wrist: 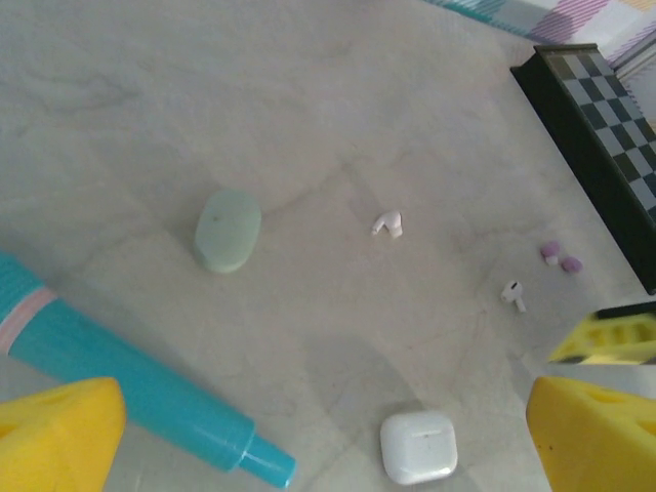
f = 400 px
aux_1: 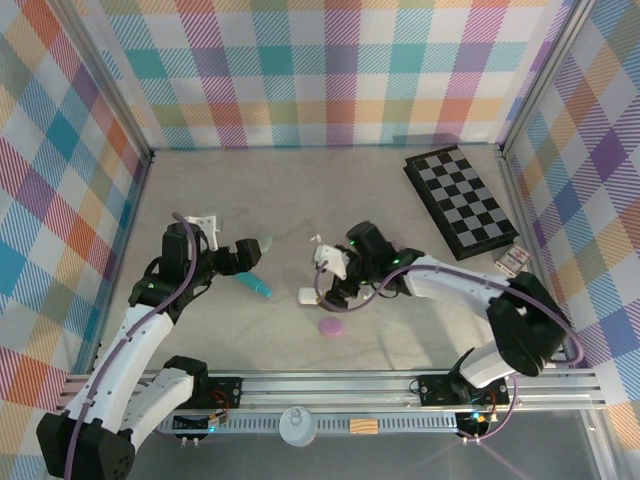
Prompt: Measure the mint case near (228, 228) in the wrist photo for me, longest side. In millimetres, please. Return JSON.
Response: {"result_mm": 61}

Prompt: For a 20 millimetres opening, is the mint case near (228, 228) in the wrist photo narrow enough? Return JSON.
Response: {"result": false}

